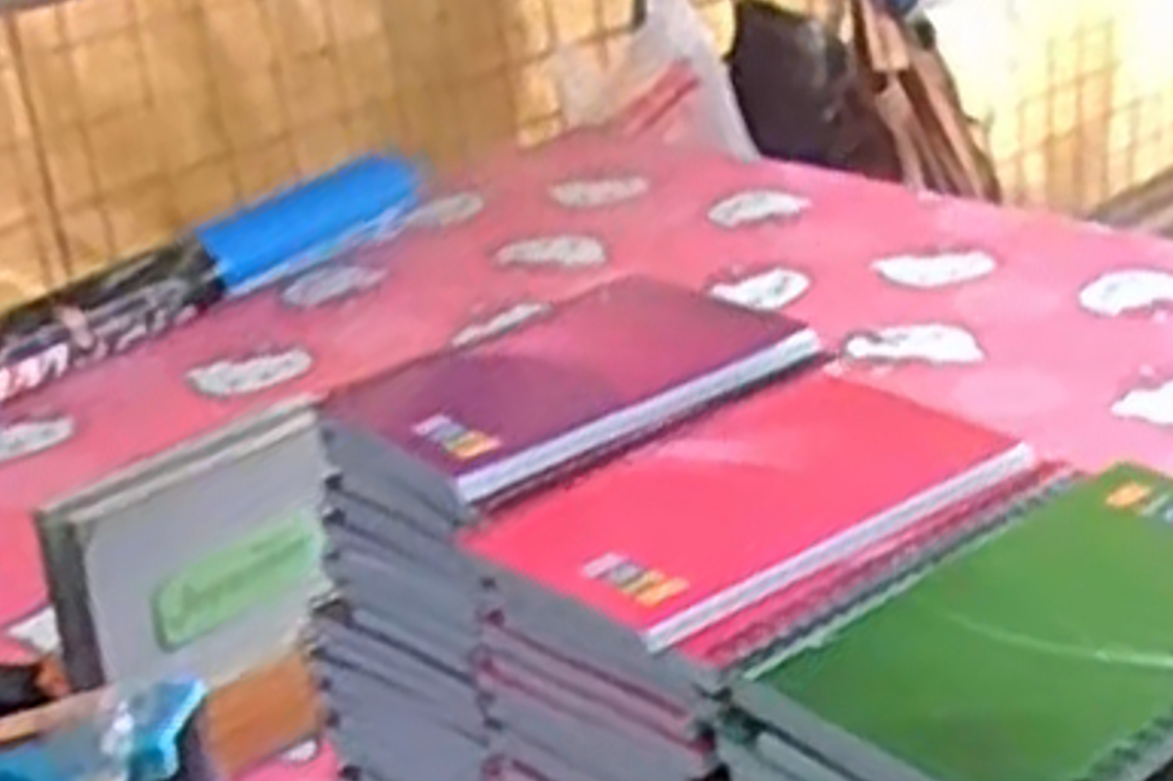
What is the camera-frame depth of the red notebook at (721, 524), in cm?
53.2
